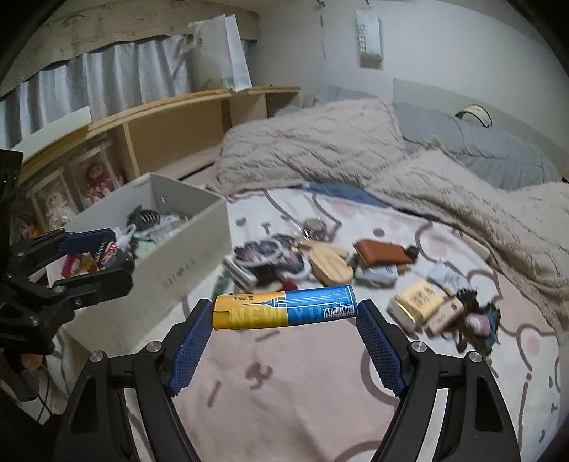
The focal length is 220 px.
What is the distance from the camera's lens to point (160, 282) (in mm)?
262

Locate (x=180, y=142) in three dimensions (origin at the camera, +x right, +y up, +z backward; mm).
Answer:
(-501, 486, -876)

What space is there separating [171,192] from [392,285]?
1.505 ft

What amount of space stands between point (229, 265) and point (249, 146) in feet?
1.348

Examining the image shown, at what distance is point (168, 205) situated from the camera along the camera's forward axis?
450 millimetres

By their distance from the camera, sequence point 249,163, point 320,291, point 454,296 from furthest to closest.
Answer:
point 249,163 → point 454,296 → point 320,291

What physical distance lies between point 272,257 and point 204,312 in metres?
0.234

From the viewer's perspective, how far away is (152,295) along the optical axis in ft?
0.831

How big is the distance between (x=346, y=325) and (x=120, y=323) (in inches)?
11.83

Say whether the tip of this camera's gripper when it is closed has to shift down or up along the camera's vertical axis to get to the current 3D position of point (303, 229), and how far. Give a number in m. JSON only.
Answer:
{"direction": "up", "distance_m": 0.068}

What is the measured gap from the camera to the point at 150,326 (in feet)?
0.864

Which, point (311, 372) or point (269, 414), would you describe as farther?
point (311, 372)

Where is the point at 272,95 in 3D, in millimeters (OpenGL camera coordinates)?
(-89, 955, -1168)

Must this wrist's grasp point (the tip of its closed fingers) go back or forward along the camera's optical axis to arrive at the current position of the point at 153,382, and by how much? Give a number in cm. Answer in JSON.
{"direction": "back", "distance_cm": 7.7}

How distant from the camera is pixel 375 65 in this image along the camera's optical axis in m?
0.791

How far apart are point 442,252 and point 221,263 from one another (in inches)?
16.76

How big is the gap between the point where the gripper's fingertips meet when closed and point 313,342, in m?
0.158

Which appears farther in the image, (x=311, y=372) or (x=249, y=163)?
(x=249, y=163)

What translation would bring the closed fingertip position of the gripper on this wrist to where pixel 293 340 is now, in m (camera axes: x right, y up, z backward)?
(0.008, -0.085, -0.132)

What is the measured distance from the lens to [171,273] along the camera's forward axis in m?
0.277

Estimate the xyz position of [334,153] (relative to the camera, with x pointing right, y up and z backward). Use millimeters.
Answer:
(146, 279, -618)

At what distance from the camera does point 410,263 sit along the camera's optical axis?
1.077 feet

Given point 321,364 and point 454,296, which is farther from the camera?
point 454,296

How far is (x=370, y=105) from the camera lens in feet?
2.095

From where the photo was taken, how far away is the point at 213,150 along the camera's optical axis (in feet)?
3.087

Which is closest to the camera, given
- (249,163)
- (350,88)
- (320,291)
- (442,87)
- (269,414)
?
(320,291)

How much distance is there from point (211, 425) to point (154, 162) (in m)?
0.980
